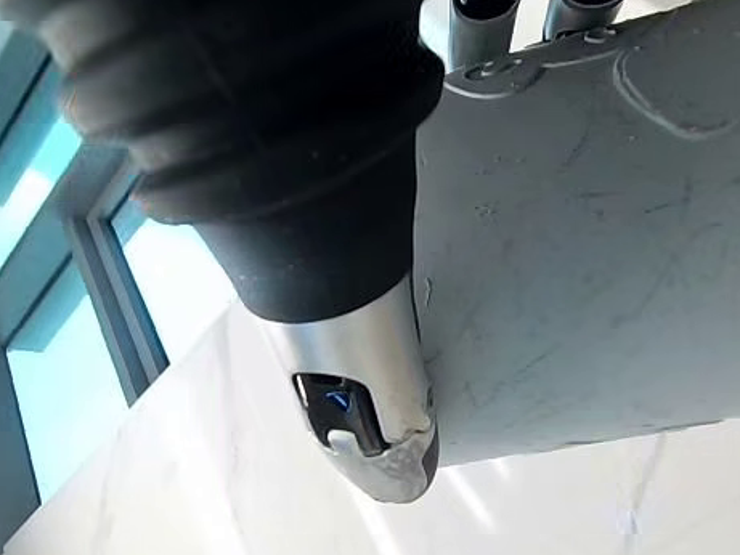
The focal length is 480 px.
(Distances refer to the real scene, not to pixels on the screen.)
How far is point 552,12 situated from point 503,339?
110 millimetres

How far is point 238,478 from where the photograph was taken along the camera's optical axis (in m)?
0.644

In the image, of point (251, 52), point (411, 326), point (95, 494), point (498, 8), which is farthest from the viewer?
point (95, 494)

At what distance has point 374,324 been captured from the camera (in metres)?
0.072

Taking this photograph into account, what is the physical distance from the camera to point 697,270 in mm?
95

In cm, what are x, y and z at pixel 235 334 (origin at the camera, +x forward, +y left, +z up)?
(70.0, 20.1, -8.5)

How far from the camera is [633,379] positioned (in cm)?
9.6

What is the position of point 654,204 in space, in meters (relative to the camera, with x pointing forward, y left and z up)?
(0.094, -0.050, 0.013)

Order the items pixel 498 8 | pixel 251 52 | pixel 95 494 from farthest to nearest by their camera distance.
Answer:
pixel 95 494, pixel 498 8, pixel 251 52

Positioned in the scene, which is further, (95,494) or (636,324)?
(95,494)

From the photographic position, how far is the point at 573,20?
0.477 feet

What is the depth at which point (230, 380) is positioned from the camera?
0.687 meters

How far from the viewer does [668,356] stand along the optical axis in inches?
3.79

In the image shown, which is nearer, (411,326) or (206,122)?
(206,122)

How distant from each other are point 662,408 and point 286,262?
0.083m

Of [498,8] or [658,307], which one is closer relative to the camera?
[658,307]

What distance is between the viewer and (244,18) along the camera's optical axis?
0.048 metres

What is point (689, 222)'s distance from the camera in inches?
3.72

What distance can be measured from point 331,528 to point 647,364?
22.04 inches

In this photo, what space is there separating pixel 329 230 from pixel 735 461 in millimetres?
618

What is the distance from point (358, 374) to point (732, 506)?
0.618 m

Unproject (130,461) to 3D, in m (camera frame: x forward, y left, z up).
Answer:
(0.736, 0.391, -0.301)
